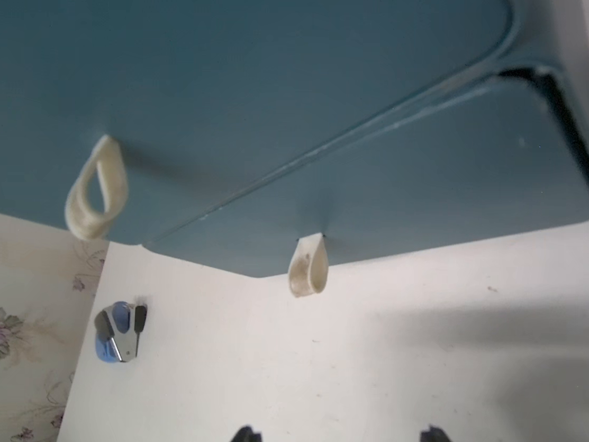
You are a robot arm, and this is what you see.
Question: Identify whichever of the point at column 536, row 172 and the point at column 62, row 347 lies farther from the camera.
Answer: The point at column 62, row 347

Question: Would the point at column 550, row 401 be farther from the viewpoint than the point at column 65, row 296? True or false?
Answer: False

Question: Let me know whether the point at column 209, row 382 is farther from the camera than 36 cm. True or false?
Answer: False

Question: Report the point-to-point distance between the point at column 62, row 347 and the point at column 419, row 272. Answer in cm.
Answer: 63.9 cm

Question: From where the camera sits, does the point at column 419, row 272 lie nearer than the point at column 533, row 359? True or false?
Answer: False

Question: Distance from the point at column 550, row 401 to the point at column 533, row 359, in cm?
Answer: 1.1 cm

